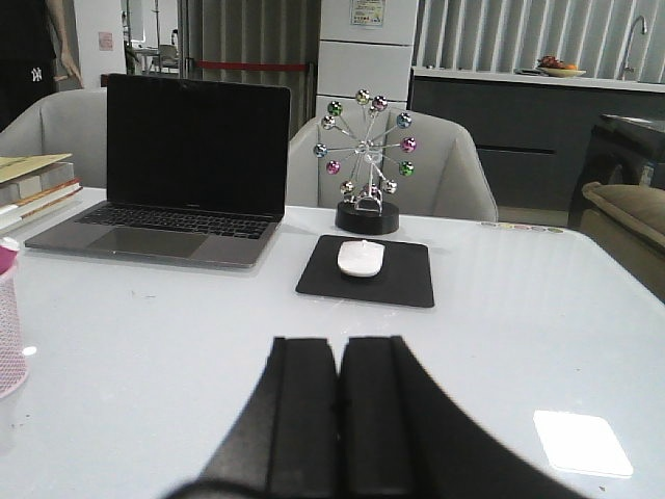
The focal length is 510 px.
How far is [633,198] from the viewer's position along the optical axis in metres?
1.467

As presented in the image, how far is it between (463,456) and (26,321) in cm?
53.8

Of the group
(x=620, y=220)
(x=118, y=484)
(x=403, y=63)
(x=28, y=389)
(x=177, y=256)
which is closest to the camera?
(x=118, y=484)

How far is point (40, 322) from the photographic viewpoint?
50.7 centimetres

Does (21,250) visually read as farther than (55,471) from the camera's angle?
Yes

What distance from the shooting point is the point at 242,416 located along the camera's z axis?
8.7 centimetres

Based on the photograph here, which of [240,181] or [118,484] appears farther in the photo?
[240,181]

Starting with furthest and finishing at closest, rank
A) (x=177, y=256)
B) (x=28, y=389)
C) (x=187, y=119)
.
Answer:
(x=187, y=119), (x=177, y=256), (x=28, y=389)

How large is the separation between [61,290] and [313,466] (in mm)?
577

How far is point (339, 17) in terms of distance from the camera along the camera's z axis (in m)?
3.189

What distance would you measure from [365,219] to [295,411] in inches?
28.56

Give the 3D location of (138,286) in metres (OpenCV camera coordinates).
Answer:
(-0.220, 0.056, 0.594)

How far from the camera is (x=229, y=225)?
78.5 centimetres

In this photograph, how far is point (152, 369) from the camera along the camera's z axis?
0.449 meters

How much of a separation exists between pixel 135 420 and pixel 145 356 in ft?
0.278

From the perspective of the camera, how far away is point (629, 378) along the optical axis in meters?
0.482

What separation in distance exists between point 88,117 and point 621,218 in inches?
54.89

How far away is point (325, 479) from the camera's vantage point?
74 millimetres

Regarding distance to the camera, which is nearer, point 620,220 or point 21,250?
point 21,250

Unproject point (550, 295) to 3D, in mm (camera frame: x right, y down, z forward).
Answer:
(276, 73, 642)

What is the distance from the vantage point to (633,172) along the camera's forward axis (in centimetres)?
178.9

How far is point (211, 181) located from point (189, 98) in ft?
0.443

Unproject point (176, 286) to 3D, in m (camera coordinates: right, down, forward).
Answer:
(-0.178, 0.057, 0.598)
